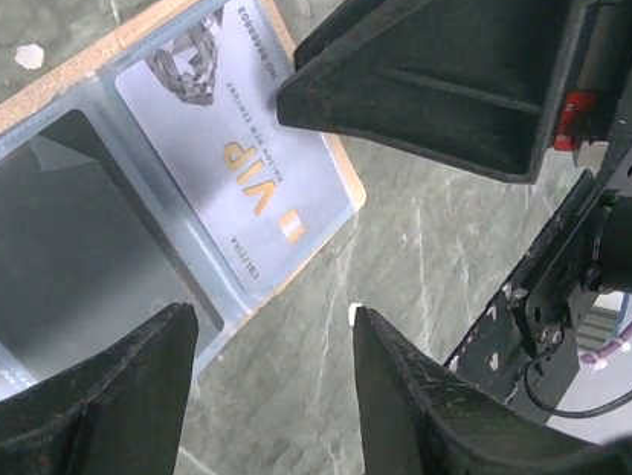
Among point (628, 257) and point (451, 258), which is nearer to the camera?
point (451, 258)

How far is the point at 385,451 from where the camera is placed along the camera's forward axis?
0.338 feet

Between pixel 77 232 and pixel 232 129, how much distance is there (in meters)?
0.063

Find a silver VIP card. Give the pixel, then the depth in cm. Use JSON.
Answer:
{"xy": [229, 170], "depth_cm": 20.4}

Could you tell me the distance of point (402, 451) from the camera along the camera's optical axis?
90mm

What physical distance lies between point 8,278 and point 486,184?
237mm

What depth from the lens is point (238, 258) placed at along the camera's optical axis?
0.693ft

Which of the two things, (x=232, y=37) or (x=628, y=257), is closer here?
(x=232, y=37)

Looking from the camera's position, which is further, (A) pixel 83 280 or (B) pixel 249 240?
(B) pixel 249 240

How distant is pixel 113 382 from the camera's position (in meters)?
0.090

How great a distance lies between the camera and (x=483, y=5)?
0.153 metres

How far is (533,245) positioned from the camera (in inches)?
14.21

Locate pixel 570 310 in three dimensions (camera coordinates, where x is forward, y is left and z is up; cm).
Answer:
(38.7, -16.3, -4.7)

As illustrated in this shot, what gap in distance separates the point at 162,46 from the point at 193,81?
1.4 cm

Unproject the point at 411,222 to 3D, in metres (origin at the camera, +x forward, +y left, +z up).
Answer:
(0.276, -0.044, 0.007)

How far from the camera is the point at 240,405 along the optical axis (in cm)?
22.2

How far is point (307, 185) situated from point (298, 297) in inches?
1.72

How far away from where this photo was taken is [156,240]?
0.188 meters

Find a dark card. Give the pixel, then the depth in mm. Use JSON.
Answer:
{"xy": [38, 261], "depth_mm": 164}
